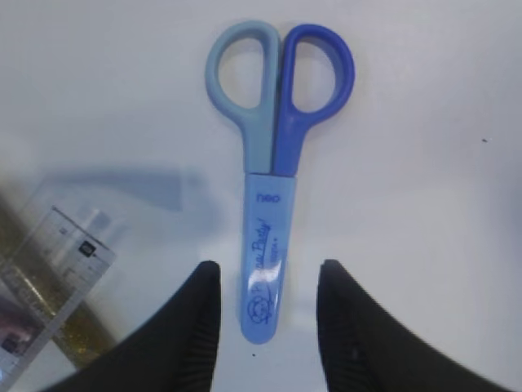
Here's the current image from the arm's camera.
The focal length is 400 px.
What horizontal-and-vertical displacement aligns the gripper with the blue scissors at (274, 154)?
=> Right 0.002 metres and up 0.032 metres.
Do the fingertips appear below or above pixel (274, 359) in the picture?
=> Above.
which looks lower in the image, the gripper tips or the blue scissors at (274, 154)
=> The gripper tips.
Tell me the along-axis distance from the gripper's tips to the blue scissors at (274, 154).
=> 0.044 metres.
